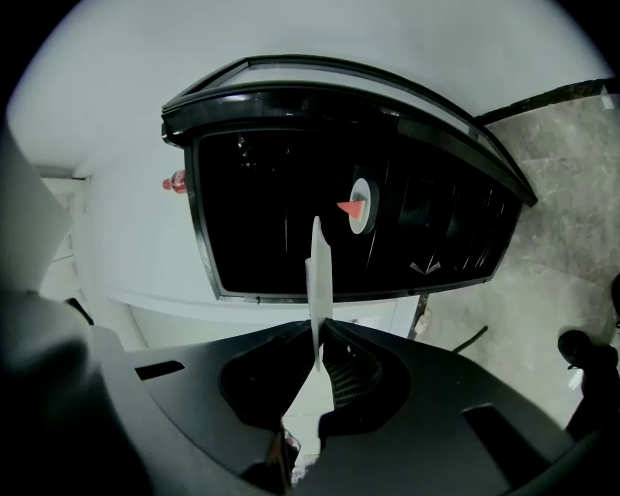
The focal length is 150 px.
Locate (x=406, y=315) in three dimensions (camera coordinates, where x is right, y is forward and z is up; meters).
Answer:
(0.616, 0.821, -0.438)

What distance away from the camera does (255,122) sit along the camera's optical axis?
18.1 cm

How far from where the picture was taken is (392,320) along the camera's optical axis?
0.819m

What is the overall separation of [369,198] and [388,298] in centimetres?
26.1

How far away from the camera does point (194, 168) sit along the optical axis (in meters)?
0.209

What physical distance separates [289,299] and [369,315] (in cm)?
64.2

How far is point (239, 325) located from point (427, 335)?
1270 mm

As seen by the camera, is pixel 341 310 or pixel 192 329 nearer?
pixel 341 310

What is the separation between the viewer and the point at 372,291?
345 mm

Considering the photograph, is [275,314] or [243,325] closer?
[275,314]

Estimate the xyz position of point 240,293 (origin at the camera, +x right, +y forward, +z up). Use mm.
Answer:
(-162, 329, -105)

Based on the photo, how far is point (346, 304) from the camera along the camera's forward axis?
753 millimetres

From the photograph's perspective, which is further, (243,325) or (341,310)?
(243,325)

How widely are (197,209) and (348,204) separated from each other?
327 mm

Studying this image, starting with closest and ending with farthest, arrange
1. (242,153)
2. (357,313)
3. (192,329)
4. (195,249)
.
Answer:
(242,153)
(195,249)
(357,313)
(192,329)

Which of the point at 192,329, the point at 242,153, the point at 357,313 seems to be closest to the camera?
the point at 242,153

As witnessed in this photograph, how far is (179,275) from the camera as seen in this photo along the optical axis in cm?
68.7

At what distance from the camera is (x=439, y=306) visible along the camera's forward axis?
2.332 ft

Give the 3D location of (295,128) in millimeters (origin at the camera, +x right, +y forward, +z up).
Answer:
(-25, 197, 183)

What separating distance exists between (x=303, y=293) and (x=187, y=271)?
0.725m

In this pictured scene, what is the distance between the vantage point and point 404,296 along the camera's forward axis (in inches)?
14.22

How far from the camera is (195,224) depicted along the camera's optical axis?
0.251m

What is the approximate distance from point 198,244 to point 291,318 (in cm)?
62.5
